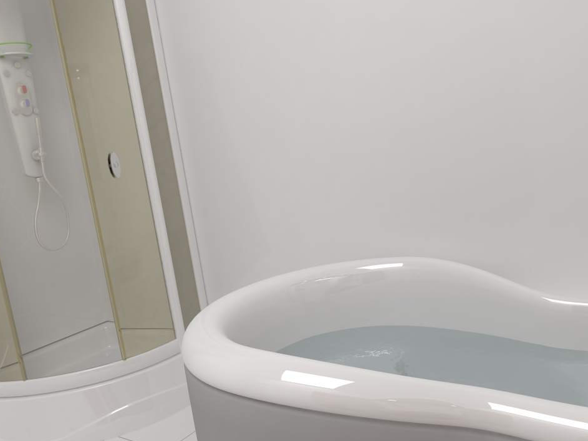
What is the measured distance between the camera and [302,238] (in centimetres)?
231

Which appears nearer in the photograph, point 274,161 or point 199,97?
point 274,161

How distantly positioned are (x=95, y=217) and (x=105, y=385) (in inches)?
27.5

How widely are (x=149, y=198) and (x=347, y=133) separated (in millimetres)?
928

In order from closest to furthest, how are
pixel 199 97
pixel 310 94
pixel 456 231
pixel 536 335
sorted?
1. pixel 536 335
2. pixel 456 231
3. pixel 310 94
4. pixel 199 97

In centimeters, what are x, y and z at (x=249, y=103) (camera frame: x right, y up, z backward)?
(-19, 49, -234)

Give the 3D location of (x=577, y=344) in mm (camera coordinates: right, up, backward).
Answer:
(774, -337, -1503)

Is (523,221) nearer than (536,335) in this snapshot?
No

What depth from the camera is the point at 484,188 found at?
1.84 metres

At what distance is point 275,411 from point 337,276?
0.85 meters

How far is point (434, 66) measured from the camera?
185cm

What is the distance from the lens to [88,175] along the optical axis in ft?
7.33

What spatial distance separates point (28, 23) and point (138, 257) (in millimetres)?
1512

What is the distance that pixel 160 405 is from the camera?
240 centimetres

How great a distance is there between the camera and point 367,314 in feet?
6.39

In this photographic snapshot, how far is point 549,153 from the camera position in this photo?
5.58ft

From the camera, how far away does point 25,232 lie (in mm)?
2873

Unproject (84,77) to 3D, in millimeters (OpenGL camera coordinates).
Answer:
(-838, 574, -2222)

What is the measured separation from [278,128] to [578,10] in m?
1.14

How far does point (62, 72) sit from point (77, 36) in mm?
912

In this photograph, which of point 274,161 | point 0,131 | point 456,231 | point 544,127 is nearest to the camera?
point 544,127

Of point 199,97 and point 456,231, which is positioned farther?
point 199,97

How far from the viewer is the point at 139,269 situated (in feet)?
7.82
